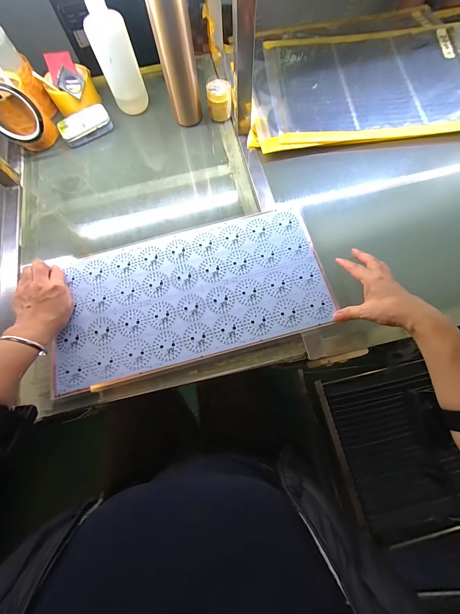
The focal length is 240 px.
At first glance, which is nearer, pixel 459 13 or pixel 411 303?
pixel 411 303

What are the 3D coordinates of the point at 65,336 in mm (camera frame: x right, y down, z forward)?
(-282, 51, 408)

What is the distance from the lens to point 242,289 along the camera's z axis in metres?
0.417

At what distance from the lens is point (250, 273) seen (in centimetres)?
42.6

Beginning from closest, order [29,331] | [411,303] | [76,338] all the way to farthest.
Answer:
[411,303], [29,331], [76,338]

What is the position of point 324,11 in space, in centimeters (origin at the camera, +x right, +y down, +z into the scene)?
(54.7, -169.8, 137.0)

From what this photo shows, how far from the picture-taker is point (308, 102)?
1.783ft

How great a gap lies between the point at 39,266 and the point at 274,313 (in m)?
0.393

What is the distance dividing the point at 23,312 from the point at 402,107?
852 millimetres

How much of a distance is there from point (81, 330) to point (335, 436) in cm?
63.1

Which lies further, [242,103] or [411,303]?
[242,103]

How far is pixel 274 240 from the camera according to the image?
44.3 cm

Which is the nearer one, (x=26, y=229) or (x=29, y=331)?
(x=29, y=331)

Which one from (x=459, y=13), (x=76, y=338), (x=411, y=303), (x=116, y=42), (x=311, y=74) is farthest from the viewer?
(x=459, y=13)

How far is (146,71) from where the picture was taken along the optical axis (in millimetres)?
600

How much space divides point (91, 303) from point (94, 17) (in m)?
0.503

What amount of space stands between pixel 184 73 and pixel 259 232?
13.39 inches

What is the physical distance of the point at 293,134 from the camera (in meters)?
0.505

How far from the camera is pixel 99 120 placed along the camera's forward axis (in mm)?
528

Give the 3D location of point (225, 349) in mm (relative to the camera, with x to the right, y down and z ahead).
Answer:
(-7, 69, 388)

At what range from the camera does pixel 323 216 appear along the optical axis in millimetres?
471

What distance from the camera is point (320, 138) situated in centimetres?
50.7

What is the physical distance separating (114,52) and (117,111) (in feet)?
0.347
